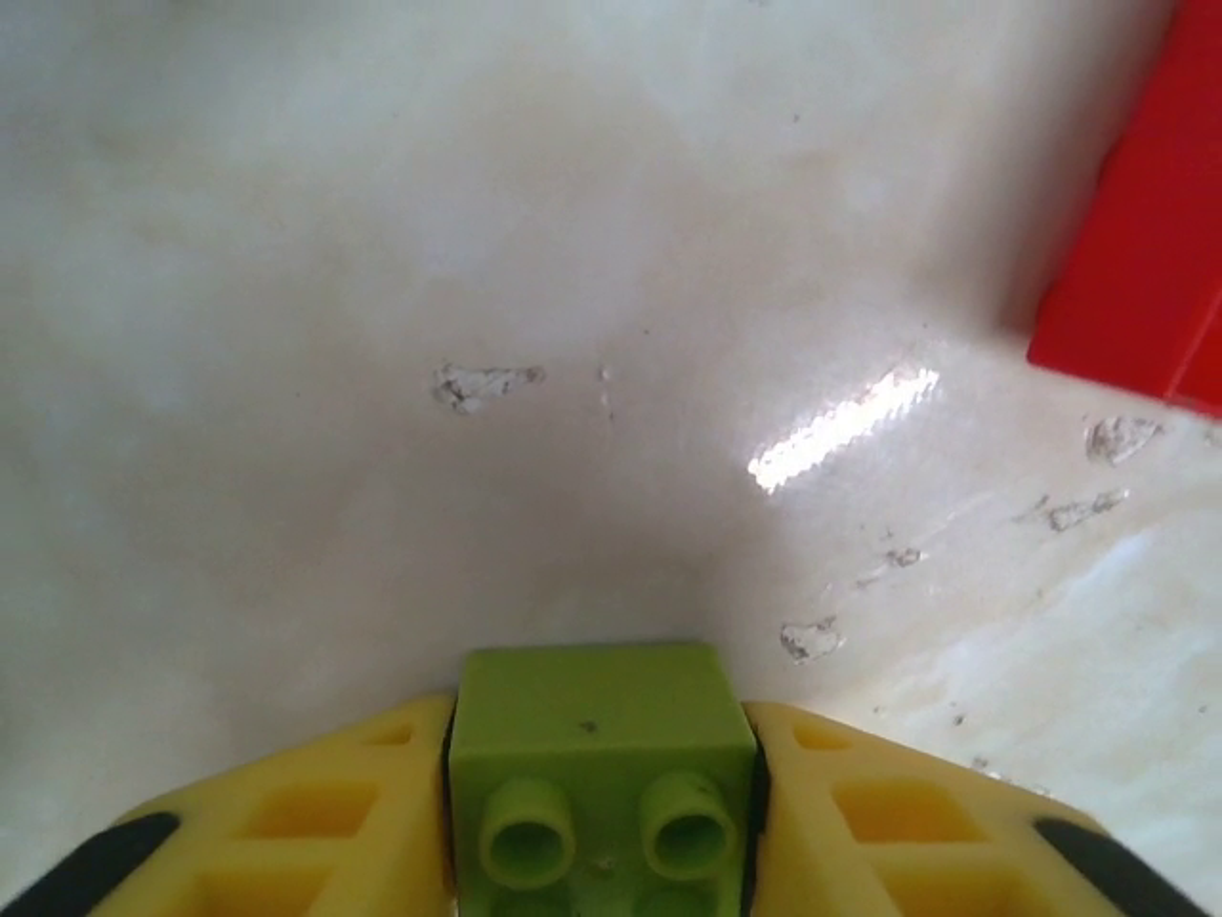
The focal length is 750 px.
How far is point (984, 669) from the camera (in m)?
0.104
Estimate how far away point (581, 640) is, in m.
0.094
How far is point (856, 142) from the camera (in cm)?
8.0
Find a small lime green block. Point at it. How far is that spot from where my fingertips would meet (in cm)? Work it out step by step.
Where the fingertips would meet: at (604, 739), depth: about 9.4 cm
Small lime green block: at (600, 759), depth: about 7.5 cm
Forward = object depth - fingertip depth = 7.5 - 9.4 = -1.9 cm
Right of the fingertips: about -0.1 cm
Down from the fingertips: about -0.5 cm
Total distance = sqrt(forward^2 + right^2 + down^2) = sqrt((-1.9)^2 + (-0.1)^2 + (-0.5)^2) = 2.0 cm
